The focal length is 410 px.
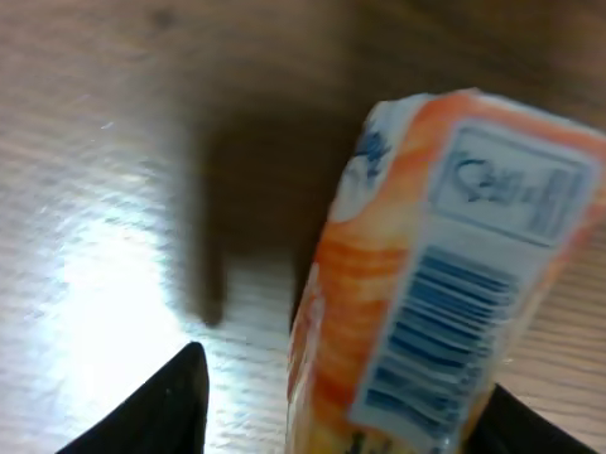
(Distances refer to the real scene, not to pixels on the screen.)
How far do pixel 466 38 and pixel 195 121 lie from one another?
6.6 cm

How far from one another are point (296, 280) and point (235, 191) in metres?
0.028

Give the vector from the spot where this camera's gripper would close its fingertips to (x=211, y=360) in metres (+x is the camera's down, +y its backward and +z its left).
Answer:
(0.001, -0.015, 0.024)

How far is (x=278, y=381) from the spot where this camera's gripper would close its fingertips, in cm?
2.3

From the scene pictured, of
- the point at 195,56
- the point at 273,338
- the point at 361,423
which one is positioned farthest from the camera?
the point at 273,338

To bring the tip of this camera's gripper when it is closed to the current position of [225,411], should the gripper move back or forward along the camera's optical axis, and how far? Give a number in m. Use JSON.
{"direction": "forward", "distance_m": 0.020}

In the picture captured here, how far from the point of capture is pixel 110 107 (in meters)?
0.090

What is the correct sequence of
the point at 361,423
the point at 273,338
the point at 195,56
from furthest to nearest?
the point at 273,338 → the point at 195,56 → the point at 361,423

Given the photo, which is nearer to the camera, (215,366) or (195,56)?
(195,56)

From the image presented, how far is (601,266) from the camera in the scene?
119 mm

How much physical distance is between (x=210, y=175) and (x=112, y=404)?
0.224 feet

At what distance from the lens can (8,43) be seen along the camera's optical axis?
8.3cm

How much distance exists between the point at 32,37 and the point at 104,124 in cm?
2.1

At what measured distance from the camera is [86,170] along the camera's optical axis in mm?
93

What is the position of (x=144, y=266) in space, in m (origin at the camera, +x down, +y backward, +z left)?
(0.010, -0.101, 0.039)

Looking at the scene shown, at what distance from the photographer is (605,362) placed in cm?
12.9

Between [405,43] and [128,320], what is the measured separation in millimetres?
96

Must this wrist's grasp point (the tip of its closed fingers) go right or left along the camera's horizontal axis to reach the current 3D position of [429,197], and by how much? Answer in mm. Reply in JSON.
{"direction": "right", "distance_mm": 17}

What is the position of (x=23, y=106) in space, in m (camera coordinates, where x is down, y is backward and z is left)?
(-0.026, -0.087, 0.060)

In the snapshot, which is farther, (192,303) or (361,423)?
(192,303)

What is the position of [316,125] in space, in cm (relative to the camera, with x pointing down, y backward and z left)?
(-2.4, -9.7, -0.3)

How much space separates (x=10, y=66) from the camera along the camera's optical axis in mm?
85

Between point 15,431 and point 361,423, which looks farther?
point 15,431

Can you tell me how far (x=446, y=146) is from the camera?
5.3 cm

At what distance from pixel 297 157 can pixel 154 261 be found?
0.043 m

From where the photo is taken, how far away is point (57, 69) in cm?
8.6

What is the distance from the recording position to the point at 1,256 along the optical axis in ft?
0.313
